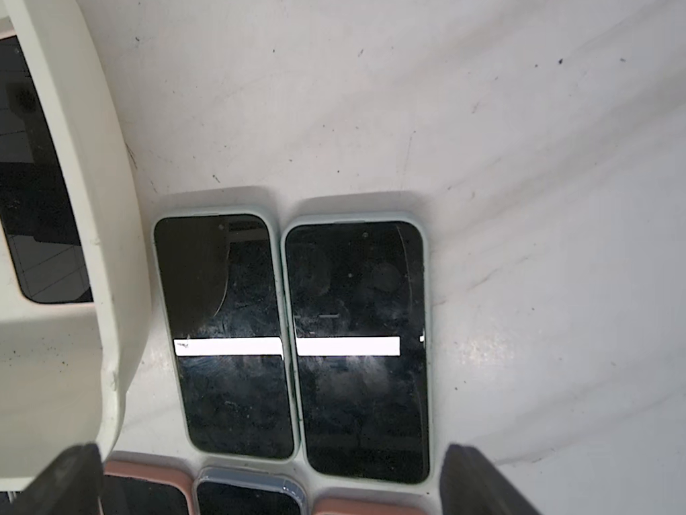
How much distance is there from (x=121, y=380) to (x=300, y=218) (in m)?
0.11

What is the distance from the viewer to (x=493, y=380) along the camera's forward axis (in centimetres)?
25.9

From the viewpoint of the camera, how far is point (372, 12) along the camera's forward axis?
8.09 inches

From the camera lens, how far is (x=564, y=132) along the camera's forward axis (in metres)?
0.22

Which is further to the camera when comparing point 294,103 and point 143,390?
point 143,390

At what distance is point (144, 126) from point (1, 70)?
0.09 m

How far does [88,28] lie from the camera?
21.6 centimetres

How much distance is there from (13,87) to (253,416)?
225 mm

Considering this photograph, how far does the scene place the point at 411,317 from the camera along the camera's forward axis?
24.4 centimetres

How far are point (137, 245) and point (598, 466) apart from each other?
0.26m

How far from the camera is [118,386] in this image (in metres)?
0.19

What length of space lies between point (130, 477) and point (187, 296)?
138mm

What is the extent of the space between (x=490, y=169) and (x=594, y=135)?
0.144 ft

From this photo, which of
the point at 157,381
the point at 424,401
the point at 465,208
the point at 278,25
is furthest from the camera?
the point at 157,381

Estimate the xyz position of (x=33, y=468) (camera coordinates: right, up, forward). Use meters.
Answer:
(-0.164, -0.104, 0.225)

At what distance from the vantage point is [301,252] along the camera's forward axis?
0.24m

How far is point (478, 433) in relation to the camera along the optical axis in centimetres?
27.0

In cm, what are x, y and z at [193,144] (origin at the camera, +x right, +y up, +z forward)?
(-8.2, 5.8, 23.2)

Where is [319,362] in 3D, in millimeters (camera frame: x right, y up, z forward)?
(-15, -54, 260)

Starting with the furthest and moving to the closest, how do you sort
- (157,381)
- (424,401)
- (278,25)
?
(157,381)
(424,401)
(278,25)

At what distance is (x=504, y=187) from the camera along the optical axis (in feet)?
0.74

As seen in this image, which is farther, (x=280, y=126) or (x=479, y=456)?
(x=280, y=126)
